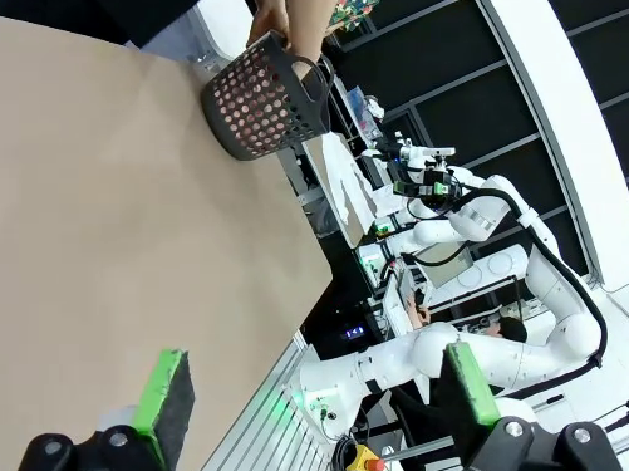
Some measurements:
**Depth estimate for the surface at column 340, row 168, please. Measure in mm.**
Roughly 2379 mm.

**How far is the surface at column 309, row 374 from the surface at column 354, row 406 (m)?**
Around 0.135 m, point to point.

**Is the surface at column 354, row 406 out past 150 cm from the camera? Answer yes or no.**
No

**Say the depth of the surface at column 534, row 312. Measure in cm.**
The depth is 458.3 cm.

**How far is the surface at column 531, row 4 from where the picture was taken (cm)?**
Looks like 384.0 cm.

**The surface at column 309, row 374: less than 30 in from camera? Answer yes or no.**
No

